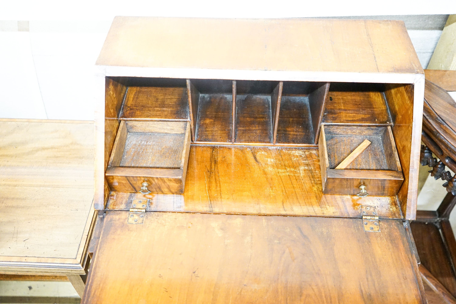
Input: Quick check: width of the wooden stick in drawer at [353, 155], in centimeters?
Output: 1.6 centimetres
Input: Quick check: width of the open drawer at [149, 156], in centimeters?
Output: 18.4 centimetres
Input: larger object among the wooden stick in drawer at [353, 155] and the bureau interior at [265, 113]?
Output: the bureau interior
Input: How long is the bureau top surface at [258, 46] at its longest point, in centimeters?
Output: 67.6 centimetres
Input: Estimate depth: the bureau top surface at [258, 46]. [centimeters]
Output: 101.9 centimetres
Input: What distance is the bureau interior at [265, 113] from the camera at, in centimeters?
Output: 116.6 centimetres
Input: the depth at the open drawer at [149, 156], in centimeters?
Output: 108.3 centimetres
